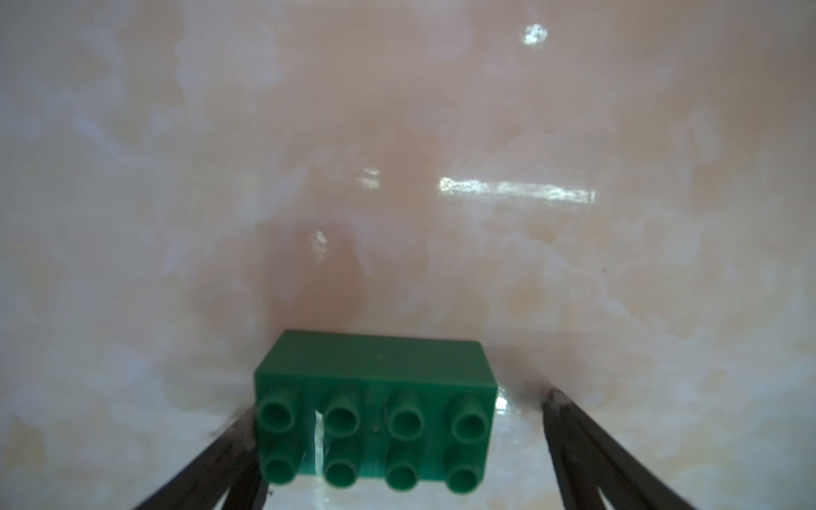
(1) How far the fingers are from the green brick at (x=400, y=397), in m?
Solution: approximately 0.027 meters
